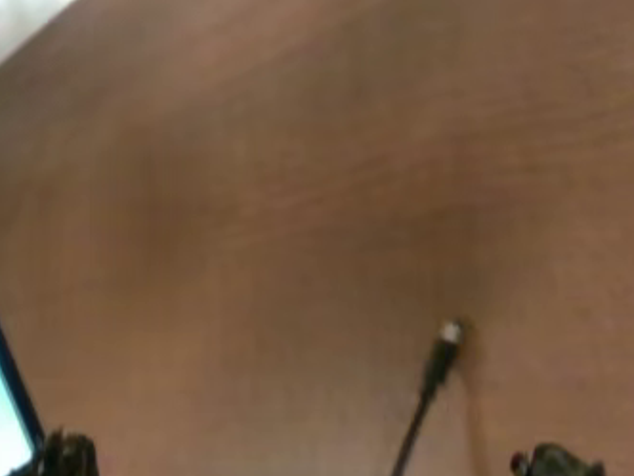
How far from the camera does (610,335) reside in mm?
213

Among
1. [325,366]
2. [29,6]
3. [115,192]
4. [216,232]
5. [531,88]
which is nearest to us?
[531,88]

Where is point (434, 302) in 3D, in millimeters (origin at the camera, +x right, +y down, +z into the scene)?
(50, 27, 263)

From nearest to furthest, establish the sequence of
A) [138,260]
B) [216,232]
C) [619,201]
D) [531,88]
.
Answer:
[619,201]
[531,88]
[216,232]
[138,260]

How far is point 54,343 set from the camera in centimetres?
49.6

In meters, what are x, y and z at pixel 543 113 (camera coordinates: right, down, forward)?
(0.088, -0.048, 0.240)

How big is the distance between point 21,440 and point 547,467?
0.16 m

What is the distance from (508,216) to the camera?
24.4cm

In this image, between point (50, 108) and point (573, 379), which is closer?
point (573, 379)

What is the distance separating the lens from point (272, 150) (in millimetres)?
347

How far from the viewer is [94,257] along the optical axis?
47.0 centimetres

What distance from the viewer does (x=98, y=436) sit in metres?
0.43

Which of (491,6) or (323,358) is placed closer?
(491,6)

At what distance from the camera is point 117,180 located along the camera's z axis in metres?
0.46

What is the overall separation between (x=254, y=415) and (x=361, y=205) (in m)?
0.13

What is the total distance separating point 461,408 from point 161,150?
10.80 inches

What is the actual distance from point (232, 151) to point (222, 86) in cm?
4.6

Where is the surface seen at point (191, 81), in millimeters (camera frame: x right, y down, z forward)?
(-83, -104, 410)

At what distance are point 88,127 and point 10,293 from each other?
0.18m

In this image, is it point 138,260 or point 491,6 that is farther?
point 138,260

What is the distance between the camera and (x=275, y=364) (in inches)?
12.69

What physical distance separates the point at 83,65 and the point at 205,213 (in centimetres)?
23.5

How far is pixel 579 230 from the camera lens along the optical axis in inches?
8.85
